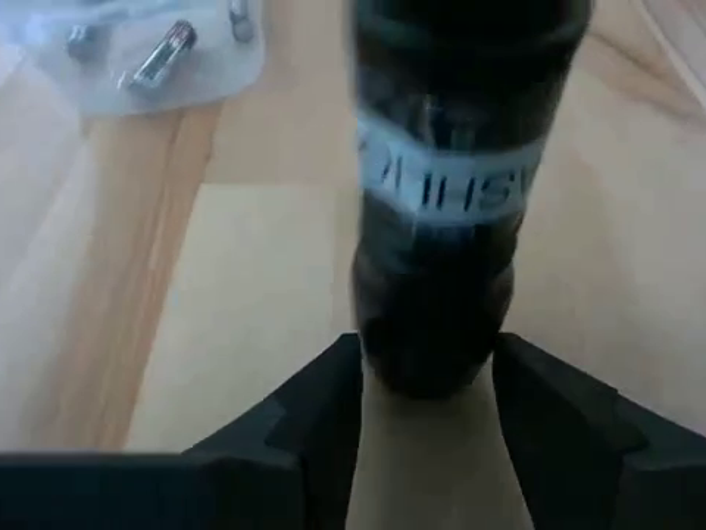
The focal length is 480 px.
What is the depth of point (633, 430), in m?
0.063
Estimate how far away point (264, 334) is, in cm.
12.3
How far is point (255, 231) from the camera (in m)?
0.143
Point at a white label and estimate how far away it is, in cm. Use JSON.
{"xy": [447, 186], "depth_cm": 6.6}
